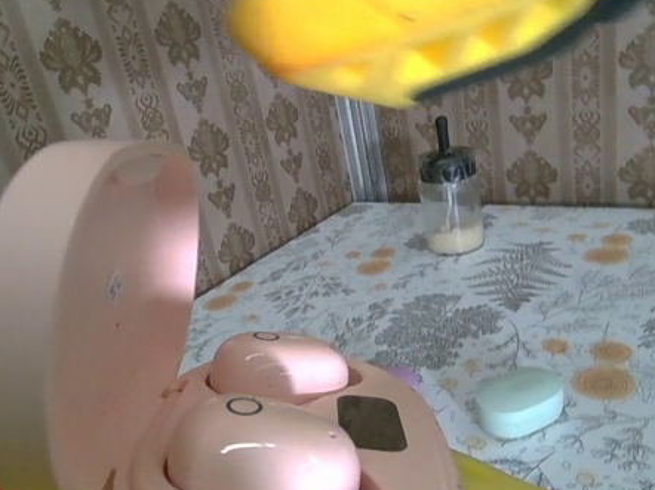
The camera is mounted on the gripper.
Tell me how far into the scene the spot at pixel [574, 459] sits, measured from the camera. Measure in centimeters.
35.0
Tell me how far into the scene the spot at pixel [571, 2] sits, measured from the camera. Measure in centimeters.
11.1
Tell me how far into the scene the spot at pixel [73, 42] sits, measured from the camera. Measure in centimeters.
56.8
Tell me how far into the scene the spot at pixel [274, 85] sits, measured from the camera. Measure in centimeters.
80.0
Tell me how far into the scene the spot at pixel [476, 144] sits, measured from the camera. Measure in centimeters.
83.6
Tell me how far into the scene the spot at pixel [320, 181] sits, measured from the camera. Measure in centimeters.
89.0
